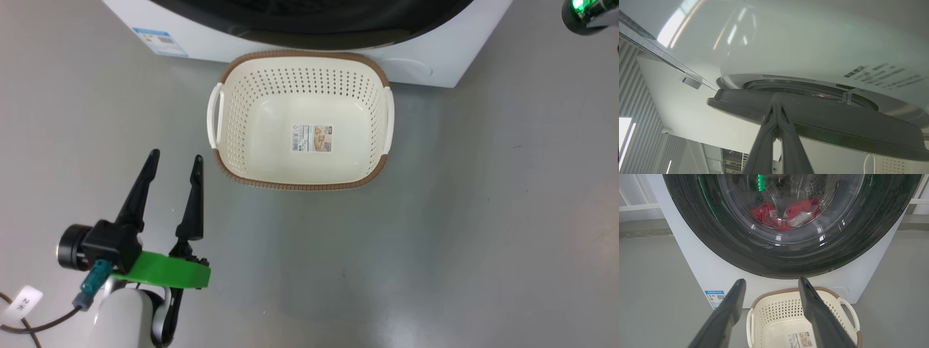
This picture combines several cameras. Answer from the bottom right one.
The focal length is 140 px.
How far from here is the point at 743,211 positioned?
35.0 cm

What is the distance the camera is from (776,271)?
0.351m

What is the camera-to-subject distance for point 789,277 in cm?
36.2

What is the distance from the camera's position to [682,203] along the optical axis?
0.248 m

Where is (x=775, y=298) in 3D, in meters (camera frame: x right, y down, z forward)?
(0.004, 0.122, 0.442)

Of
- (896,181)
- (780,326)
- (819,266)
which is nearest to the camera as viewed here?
(896,181)

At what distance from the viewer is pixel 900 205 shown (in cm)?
24.6

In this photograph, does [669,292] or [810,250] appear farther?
[669,292]

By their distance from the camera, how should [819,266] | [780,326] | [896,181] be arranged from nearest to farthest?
[896,181], [819,266], [780,326]

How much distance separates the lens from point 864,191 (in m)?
0.256

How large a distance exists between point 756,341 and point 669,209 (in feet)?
1.290

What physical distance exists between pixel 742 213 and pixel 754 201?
6.3 centimetres

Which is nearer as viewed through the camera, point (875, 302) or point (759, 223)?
point (759, 223)

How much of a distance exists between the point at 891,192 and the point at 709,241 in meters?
0.382

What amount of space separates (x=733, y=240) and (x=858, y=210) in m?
0.281

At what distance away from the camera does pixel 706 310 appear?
20.67 inches

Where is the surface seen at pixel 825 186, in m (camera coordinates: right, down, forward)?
(0.127, -0.182, 0.322)

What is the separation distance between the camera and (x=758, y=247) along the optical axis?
0.326 meters

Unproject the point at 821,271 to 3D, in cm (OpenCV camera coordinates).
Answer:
(12.3, 2.7, 34.6)

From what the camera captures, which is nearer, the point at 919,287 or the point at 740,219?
the point at 740,219

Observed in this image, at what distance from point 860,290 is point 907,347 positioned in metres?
0.215

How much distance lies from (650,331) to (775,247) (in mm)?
547

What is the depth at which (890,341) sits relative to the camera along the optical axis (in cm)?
41.5
